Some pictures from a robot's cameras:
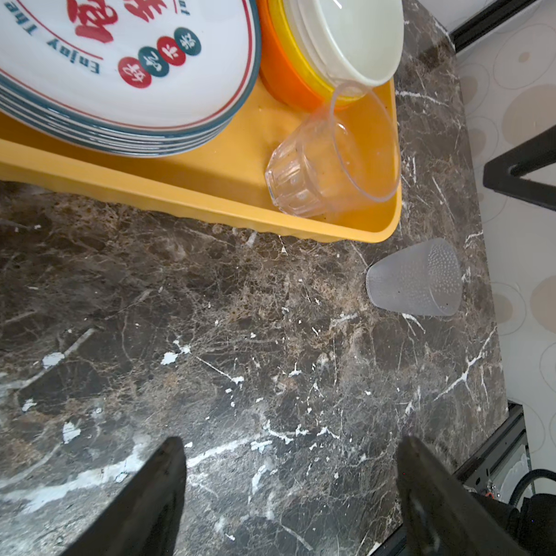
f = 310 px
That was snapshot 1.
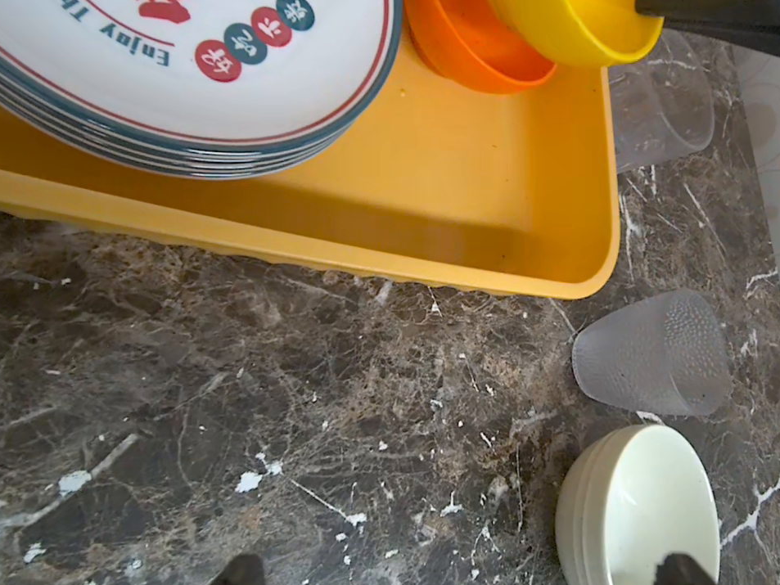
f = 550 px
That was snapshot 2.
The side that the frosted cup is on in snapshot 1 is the right.
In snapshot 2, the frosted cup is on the right.
